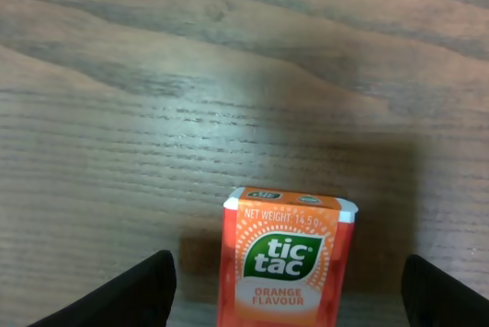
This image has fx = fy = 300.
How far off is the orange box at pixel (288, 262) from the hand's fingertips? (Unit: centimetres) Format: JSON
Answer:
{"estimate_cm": 1.2}
